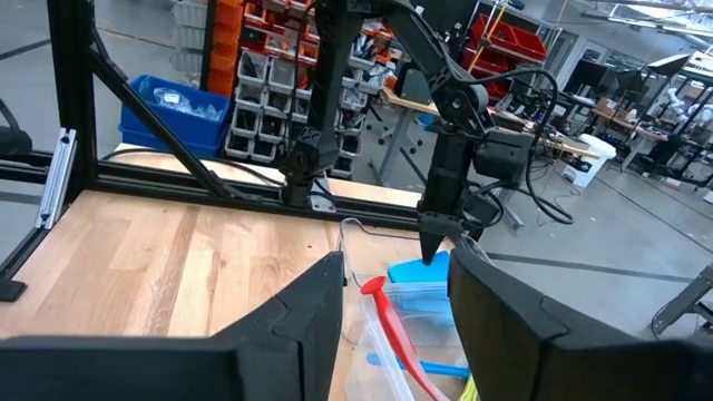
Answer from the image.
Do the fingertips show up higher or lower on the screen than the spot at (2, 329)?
higher
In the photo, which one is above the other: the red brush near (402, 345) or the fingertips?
the fingertips
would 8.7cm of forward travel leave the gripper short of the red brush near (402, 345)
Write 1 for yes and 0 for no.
1
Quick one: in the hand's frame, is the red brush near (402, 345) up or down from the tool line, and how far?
down by 21.0cm
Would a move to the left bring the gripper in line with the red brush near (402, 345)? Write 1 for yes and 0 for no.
0
